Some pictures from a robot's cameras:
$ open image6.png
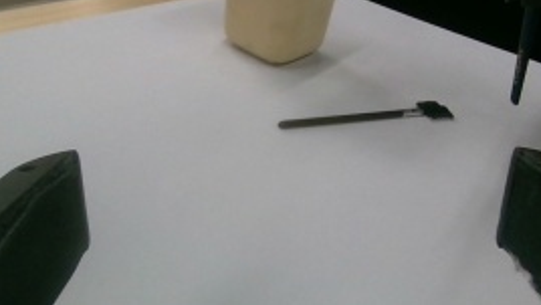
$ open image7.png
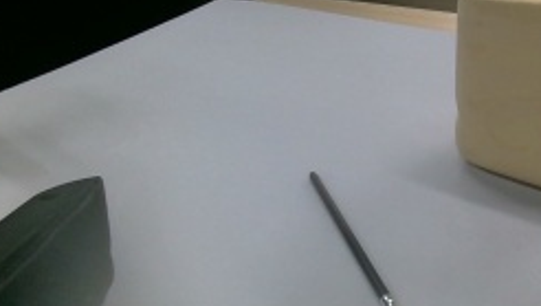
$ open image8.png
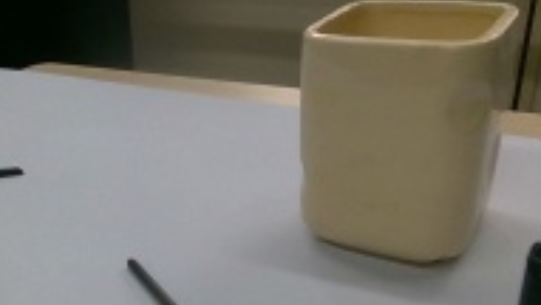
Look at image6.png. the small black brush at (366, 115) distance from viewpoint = 35.7 centimetres
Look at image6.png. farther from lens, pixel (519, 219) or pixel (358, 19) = pixel (358, 19)
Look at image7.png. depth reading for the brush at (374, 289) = 23.2 centimetres
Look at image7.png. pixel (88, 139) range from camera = 42.9 centimetres
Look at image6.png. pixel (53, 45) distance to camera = 37.1 centimetres
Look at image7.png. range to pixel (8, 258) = 6.4 centimetres
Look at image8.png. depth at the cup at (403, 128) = 28.1 centimetres
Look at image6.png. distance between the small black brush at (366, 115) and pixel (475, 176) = 9.1 centimetres
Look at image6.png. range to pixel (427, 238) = 26.3 centimetres
